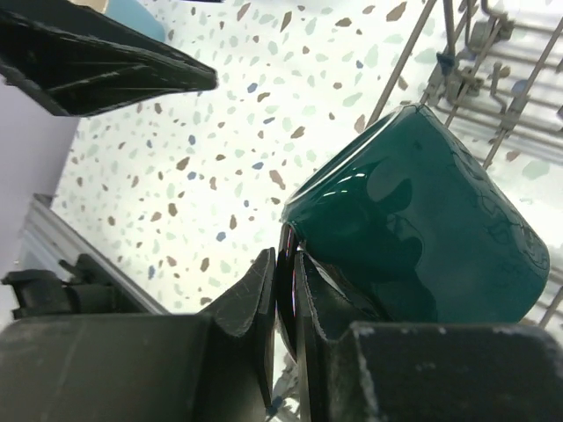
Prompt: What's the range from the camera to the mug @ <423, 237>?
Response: Approximately 12 cm

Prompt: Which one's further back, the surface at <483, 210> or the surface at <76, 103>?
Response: The surface at <76, 103>

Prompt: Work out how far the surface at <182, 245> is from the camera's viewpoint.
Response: Approximately 48 cm

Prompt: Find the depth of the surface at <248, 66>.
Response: Approximately 45 cm

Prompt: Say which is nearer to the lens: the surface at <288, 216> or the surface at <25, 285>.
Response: The surface at <288, 216>

